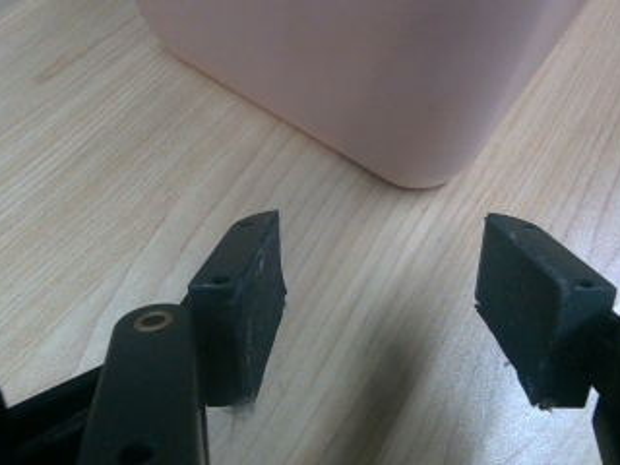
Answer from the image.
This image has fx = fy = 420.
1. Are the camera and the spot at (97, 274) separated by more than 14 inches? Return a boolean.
false
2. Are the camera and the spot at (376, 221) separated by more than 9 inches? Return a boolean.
false
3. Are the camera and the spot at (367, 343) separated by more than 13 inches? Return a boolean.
false
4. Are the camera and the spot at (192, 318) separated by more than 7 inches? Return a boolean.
false
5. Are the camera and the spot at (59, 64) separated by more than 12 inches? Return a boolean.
false
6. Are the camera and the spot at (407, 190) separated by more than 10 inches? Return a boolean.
false
